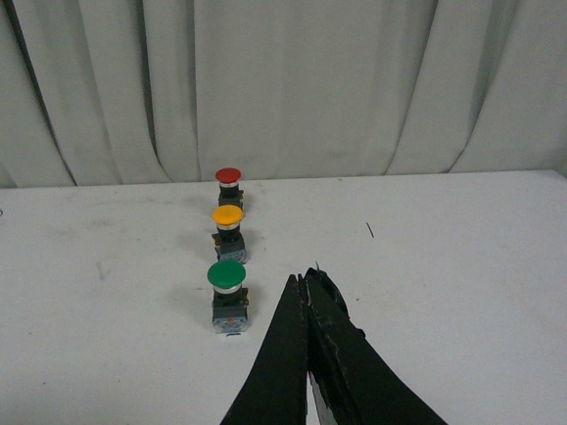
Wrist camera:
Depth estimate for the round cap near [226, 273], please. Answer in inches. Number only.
15.2
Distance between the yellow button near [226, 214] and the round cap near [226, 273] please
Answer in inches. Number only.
4.1
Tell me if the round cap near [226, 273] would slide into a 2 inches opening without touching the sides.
yes
